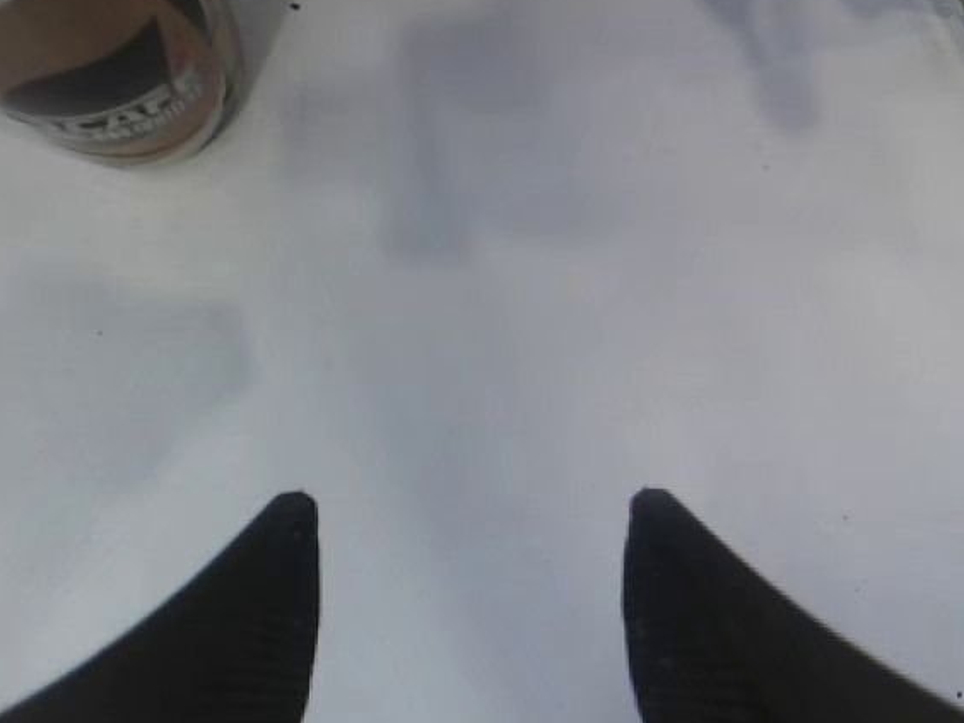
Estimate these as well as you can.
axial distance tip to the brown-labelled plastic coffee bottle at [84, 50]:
2 inches
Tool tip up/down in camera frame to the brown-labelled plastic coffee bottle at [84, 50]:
up
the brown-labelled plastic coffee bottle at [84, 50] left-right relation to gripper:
left
